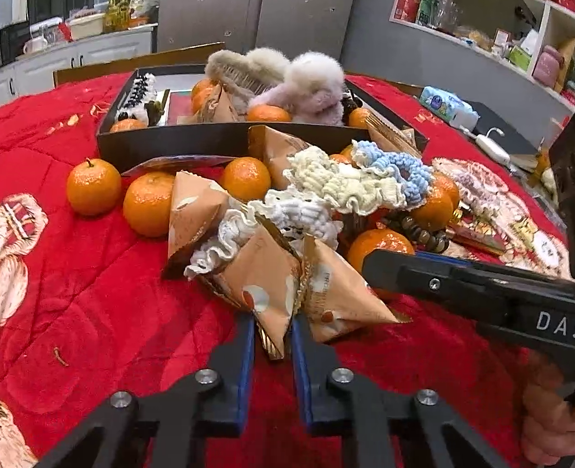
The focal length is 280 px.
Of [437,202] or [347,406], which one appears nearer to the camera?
[347,406]

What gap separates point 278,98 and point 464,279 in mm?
226

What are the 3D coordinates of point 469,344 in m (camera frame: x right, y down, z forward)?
(0.117, 0.068, 0.141)

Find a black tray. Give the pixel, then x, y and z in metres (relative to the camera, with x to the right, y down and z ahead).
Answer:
[174, 140], at (-0.082, -0.069, 0.187)

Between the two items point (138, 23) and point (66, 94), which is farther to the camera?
point (138, 23)

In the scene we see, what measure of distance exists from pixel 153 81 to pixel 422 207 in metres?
0.315

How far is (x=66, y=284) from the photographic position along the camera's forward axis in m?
0.119

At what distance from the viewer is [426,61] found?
0.865 m

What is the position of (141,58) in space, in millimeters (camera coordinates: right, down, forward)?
(-379, -479, 571)

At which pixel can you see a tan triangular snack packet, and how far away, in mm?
(267, 287), 114 mm

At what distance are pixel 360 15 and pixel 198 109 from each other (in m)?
1.395

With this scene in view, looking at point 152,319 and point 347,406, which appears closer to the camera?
point 347,406

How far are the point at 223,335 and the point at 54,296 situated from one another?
9.9 centimetres

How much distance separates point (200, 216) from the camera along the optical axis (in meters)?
0.126

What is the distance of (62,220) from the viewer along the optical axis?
14.8 cm

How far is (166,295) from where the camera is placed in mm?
132

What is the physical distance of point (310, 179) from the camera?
14.7 cm

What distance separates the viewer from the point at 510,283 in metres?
0.071

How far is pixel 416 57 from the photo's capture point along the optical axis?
2.962ft
